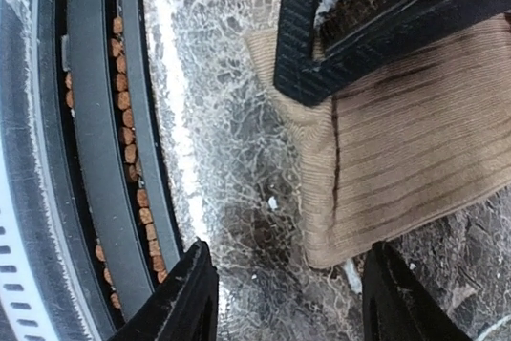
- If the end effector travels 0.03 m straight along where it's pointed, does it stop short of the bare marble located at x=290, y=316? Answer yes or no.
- no
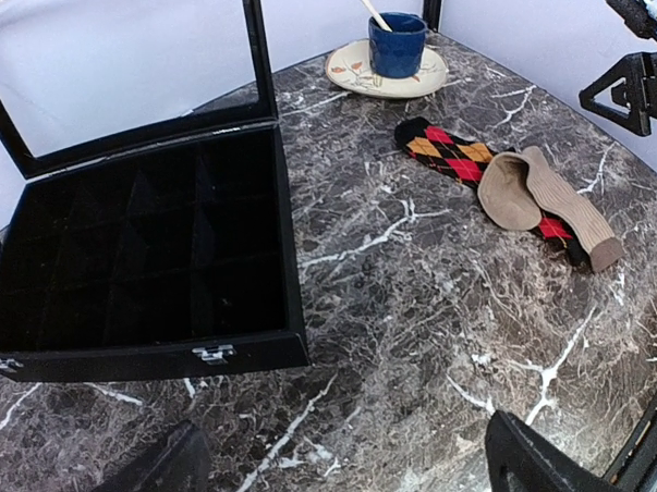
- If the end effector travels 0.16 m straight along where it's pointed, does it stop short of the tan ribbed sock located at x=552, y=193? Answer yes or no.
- yes
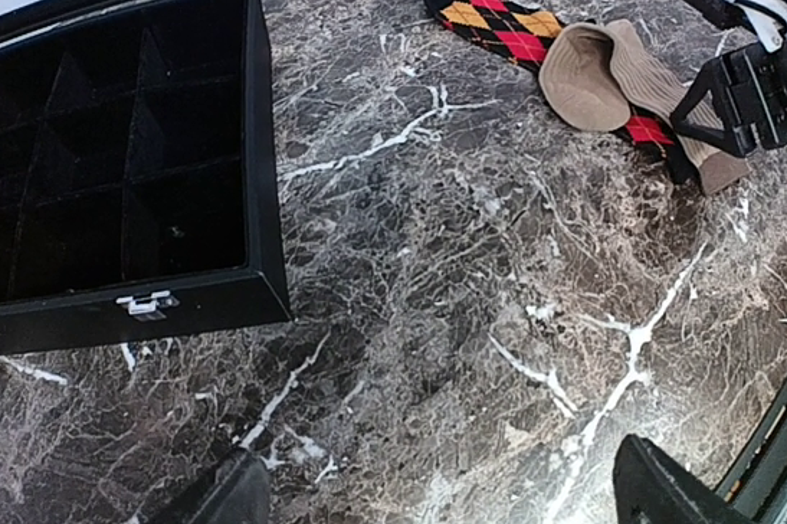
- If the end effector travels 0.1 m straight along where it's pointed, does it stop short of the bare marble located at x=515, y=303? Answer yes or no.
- yes
